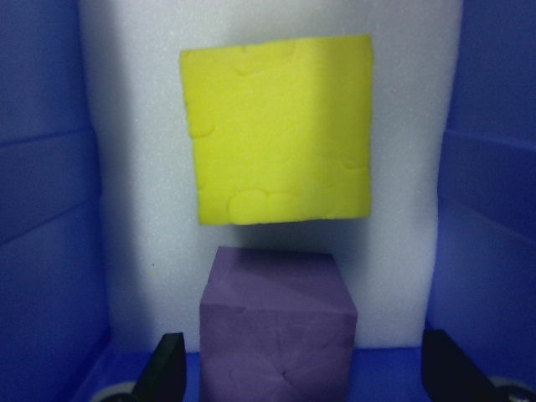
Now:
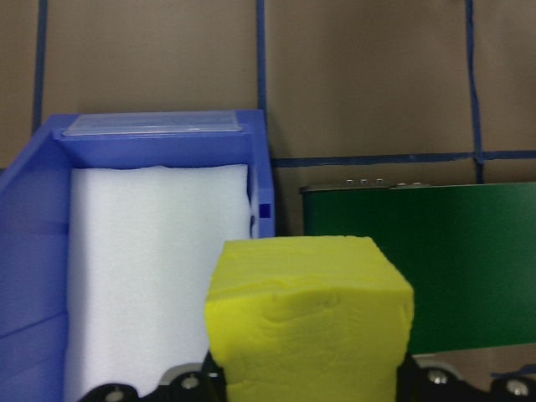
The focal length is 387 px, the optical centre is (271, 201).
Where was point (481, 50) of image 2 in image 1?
out of view
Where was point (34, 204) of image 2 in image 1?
out of view
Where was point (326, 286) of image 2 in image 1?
moved
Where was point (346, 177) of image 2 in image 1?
out of view
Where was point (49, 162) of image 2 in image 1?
out of view
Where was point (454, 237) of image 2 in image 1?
out of view
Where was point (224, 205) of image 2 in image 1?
out of view
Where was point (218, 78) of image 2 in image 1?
out of view
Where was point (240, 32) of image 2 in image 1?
out of view
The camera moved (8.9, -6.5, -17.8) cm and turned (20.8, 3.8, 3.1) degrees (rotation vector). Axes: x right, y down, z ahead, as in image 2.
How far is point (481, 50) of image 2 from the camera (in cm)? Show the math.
Same point in image 1: out of view, so can't triangulate
Depth by eye ≈ 44.6 cm
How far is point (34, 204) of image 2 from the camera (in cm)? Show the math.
Same point in image 1: out of view, so can't triangulate
Depth by eye ≈ 31.5 cm
